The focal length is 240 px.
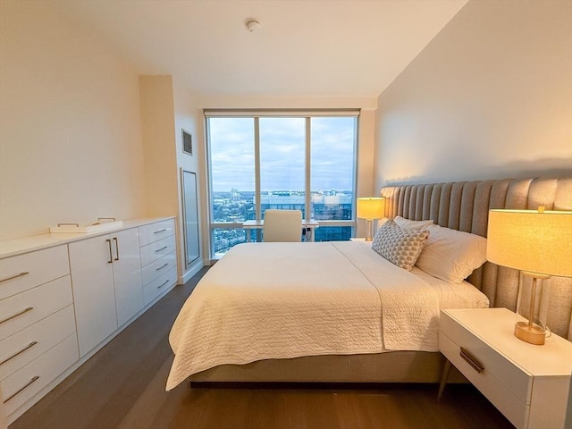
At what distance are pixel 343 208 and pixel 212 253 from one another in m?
2.31

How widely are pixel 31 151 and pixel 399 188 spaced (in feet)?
10.4

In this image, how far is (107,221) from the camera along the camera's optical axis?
2.24 metres

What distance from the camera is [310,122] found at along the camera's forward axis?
12.5 feet

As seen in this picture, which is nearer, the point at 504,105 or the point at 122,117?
the point at 504,105

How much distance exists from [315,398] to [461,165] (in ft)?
6.39

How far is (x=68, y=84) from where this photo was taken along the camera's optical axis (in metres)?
1.98

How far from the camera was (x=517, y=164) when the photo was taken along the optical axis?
57.0 inches

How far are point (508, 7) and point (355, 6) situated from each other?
0.96 m

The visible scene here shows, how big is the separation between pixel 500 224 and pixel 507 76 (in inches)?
43.5

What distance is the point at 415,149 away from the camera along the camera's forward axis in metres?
2.57

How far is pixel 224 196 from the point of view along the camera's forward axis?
398cm

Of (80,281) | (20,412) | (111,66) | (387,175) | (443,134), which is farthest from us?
(387,175)

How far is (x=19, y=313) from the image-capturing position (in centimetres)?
129

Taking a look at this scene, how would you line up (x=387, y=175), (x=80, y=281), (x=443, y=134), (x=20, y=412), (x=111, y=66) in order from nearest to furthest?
(x=20, y=412) < (x=80, y=281) < (x=443, y=134) < (x=111, y=66) < (x=387, y=175)

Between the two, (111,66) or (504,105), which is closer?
(504,105)

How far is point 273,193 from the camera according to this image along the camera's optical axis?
4.00m

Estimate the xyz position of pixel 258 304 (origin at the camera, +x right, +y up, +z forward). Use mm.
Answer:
(-151, -498, 1342)

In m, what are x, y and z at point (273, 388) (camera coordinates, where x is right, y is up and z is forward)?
(-0.08, -1.06, 1.47)

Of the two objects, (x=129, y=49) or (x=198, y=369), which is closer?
(x=198, y=369)

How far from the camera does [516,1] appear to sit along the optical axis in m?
1.42

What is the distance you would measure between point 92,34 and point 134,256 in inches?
81.0

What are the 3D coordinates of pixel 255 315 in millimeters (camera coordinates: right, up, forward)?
(-170, -560, 1335)
